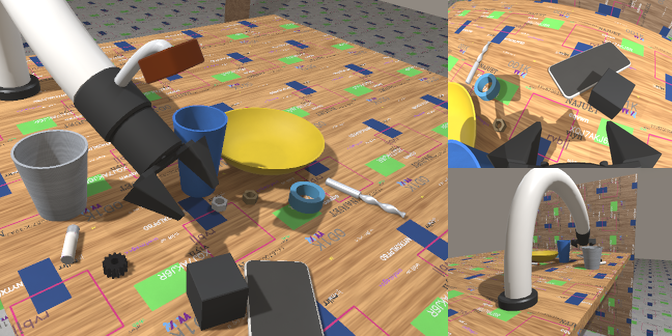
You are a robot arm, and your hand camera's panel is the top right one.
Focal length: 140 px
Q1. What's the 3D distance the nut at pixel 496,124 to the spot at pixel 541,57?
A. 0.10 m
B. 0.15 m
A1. B

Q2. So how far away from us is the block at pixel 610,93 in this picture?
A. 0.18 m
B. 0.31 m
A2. A

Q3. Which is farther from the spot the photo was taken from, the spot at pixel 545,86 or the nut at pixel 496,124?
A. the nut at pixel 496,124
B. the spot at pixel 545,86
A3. B

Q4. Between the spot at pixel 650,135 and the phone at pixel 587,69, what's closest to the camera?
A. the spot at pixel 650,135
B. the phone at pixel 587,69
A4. A

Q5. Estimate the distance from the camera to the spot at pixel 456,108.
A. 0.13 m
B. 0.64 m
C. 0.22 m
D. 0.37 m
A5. C

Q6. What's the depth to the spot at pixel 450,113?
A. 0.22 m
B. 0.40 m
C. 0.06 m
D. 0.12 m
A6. A

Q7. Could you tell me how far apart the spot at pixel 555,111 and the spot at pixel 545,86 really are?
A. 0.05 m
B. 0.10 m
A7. A

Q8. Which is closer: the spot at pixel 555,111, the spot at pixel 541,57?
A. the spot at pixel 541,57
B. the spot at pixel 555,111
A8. B

